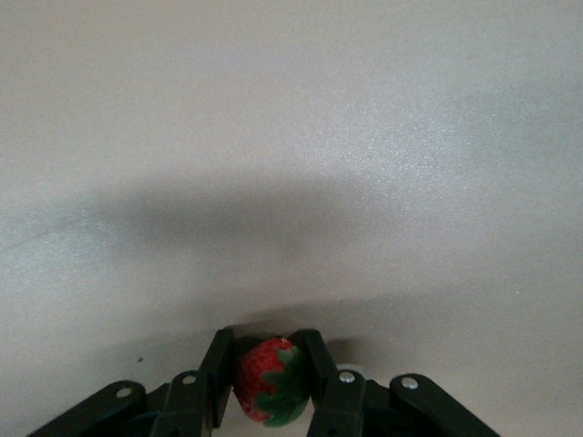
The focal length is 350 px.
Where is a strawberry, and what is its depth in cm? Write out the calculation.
Location: (270, 384)
Opposite edges: (233, 384), (306, 380)
Apparent span = √((306 − 233)² + (384 − 380)²) = 73 px
Actual span ≈ 2.9 cm
Depth = focal length × actual span / apparent span = 350 × 2.9 / 73 = 13.9 cm
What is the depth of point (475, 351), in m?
0.153
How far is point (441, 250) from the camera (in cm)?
15.0
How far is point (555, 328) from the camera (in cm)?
15.1
